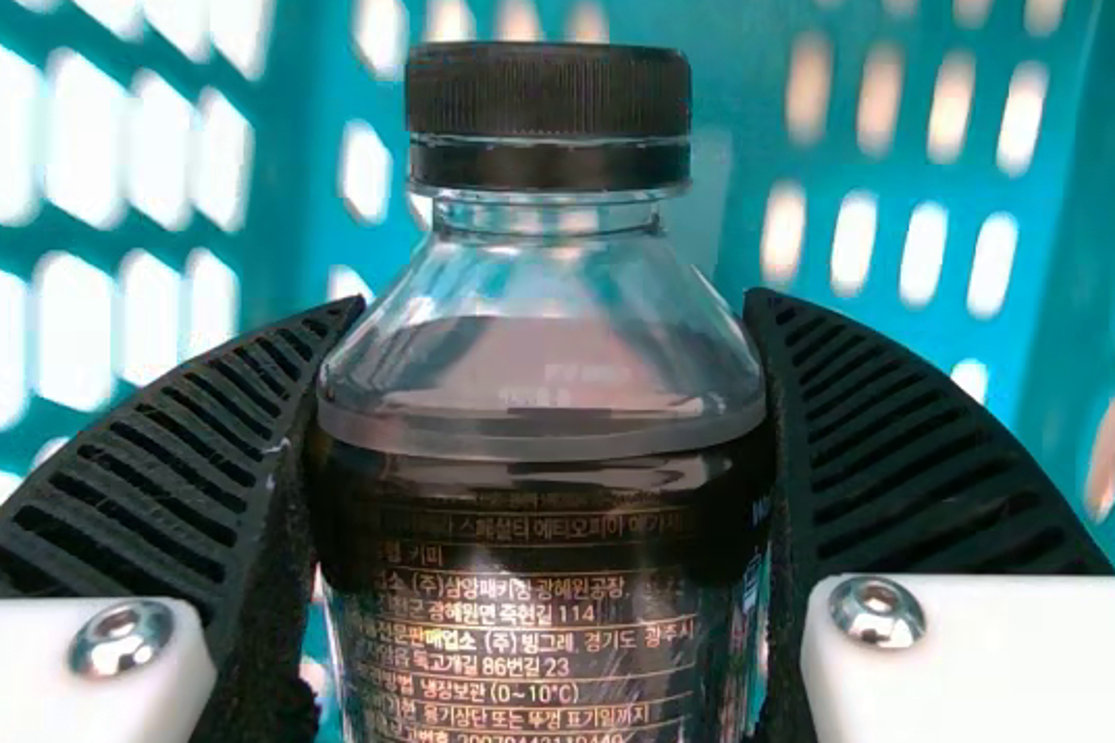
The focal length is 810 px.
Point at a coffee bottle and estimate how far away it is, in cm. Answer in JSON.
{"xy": [550, 560], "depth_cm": 8.9}
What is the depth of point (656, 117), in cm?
10.0
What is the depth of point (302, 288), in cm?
21.8
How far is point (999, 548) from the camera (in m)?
0.081
